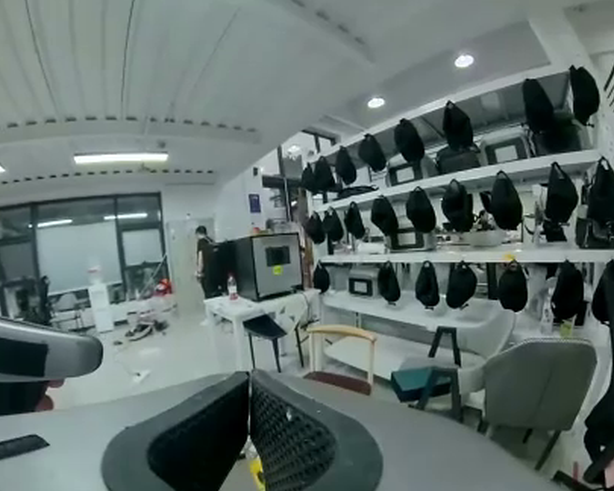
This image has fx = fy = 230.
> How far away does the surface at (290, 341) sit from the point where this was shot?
Roughly 2396 millimetres.
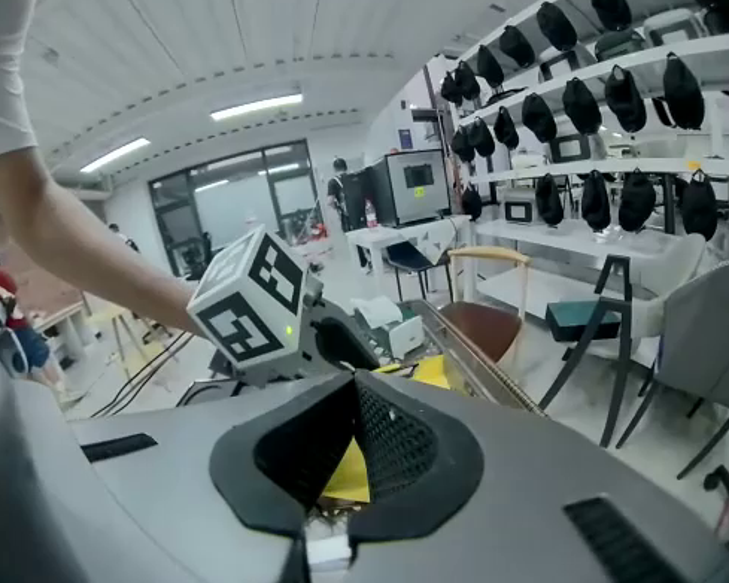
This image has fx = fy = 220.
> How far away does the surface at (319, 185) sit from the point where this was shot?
Roughly 4105 millimetres.
